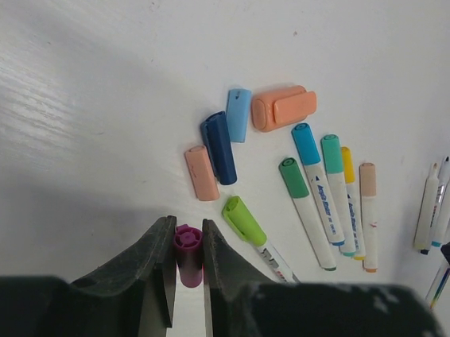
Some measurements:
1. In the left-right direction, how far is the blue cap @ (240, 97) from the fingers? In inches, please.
right 1.1 inches
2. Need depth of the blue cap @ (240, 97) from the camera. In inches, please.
6.9 inches
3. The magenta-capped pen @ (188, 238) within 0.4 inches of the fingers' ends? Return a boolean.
false
